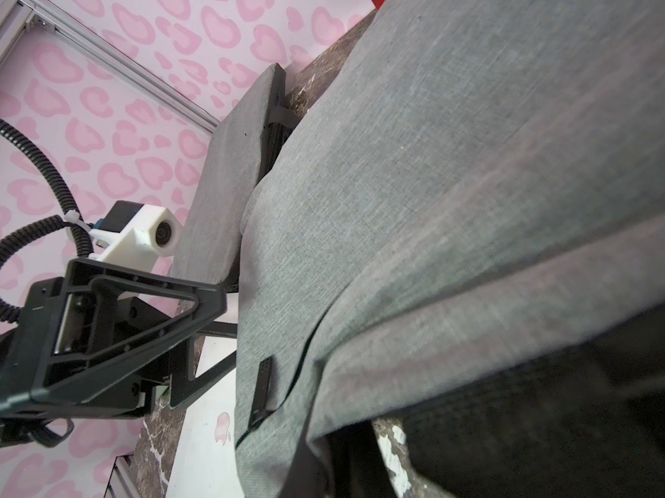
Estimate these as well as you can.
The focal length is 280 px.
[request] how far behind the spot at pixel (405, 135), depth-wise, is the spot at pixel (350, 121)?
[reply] around 3.3 cm
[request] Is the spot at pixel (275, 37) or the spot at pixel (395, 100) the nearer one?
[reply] the spot at pixel (395, 100)
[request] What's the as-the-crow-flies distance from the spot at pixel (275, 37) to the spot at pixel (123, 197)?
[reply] around 44.8 cm
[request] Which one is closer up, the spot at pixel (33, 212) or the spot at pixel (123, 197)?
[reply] the spot at pixel (33, 212)
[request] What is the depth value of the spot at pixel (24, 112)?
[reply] around 51.4 cm
